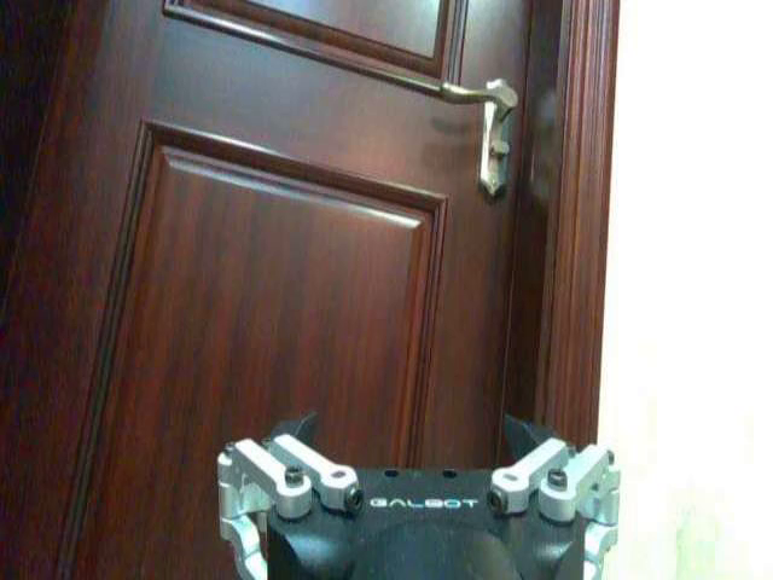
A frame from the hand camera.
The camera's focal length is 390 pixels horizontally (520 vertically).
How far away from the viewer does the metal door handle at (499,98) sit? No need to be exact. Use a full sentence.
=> The range from the camera to the metal door handle at (499,98) is 0.59 m.
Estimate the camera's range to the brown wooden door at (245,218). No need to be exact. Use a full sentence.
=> In camera coordinates, the brown wooden door at (245,218) has a depth of 0.56 m.
